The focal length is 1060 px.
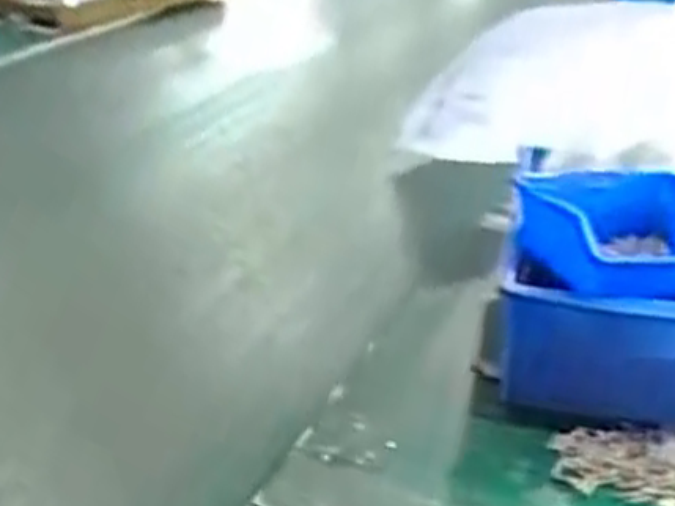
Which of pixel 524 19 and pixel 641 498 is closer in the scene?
pixel 641 498

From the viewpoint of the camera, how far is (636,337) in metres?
0.611

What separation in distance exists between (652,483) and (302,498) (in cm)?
19.1

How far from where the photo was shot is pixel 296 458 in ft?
1.968

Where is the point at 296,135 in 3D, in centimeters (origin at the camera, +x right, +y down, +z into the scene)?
(-4.9, -14.1, 126.9)

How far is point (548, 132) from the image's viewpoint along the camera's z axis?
1247mm

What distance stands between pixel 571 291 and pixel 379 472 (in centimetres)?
15.2

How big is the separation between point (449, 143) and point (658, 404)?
0.506 meters

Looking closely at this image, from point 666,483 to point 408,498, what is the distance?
5.58 inches

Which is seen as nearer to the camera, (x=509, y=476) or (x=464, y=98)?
(x=509, y=476)

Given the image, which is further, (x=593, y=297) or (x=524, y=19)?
(x=524, y=19)

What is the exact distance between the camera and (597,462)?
61.1 cm

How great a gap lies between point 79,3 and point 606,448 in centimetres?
125.3

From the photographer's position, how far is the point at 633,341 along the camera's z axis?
2.007ft

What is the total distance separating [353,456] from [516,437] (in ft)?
0.323

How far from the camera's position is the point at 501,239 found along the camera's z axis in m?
0.936

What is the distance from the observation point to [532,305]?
623 mm

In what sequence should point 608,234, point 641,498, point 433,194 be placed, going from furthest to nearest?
point 433,194 > point 608,234 > point 641,498

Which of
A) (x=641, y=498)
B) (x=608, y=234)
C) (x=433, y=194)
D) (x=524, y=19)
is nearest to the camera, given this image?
(x=641, y=498)

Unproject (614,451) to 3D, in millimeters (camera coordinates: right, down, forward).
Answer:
(158, 114, 622)

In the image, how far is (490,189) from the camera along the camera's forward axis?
1.127 metres

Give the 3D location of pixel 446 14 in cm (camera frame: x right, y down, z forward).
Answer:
(23.4, -51.6, 229.9)

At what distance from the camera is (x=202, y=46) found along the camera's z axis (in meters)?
2.010
